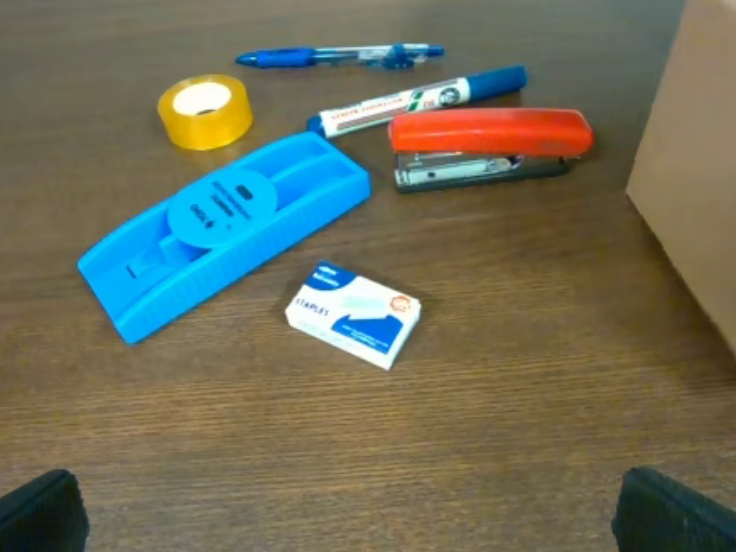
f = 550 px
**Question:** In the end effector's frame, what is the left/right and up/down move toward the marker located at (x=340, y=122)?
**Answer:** left 10 mm and up 26 mm

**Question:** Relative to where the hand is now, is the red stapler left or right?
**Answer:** right

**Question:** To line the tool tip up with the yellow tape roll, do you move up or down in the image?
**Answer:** up

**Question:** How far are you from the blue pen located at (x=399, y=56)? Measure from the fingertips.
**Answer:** about 338 mm

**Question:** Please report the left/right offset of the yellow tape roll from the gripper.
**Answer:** left 94 mm

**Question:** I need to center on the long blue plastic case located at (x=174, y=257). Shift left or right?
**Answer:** left

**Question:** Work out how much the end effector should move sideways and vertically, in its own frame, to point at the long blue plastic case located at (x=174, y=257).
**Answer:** left 86 mm and down 22 mm

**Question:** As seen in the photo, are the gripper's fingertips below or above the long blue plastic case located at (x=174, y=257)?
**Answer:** below

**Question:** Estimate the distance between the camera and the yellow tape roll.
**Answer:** about 336 mm

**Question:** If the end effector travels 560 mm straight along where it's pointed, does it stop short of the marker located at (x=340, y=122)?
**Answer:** no

